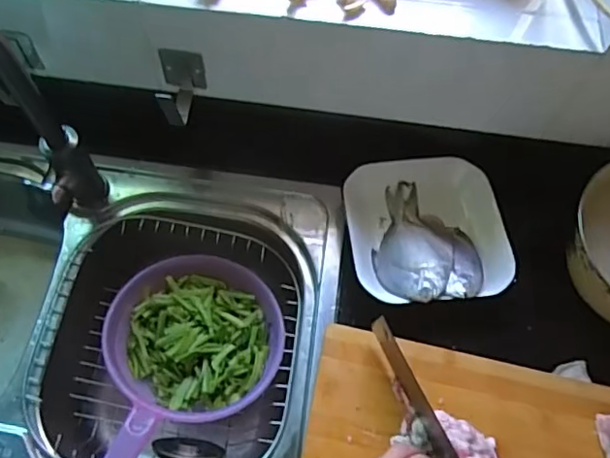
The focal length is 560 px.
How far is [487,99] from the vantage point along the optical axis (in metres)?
0.72

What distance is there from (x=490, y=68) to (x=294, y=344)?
418 millimetres

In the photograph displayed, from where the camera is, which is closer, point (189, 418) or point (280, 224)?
point (189, 418)

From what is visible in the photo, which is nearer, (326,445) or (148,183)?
(326,445)

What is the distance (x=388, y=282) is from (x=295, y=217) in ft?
0.46

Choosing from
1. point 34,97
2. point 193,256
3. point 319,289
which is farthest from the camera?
point 193,256

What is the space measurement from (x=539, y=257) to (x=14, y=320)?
2.417 feet

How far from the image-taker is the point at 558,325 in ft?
2.27

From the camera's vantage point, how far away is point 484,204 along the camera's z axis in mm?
688

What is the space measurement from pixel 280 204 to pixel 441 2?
0.30m

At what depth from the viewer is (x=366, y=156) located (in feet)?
2.51

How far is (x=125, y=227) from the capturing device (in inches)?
28.18

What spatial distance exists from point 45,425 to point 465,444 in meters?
0.44

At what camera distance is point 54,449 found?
0.60 m

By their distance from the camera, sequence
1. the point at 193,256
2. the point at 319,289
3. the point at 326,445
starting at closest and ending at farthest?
1. the point at 326,445
2. the point at 319,289
3. the point at 193,256

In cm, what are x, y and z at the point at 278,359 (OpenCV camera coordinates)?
(-3.1, 15.0, 66.2)

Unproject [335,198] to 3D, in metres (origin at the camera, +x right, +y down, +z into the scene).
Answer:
(0.037, -0.039, 0.716)

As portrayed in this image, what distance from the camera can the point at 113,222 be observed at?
2.330 feet

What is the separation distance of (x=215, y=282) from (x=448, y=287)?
29.6 cm

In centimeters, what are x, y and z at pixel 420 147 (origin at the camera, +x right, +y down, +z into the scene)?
(15.2, -10.9, 76.0)

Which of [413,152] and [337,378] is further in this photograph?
[413,152]

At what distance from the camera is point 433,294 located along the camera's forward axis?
0.62m

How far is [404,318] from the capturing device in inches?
28.90
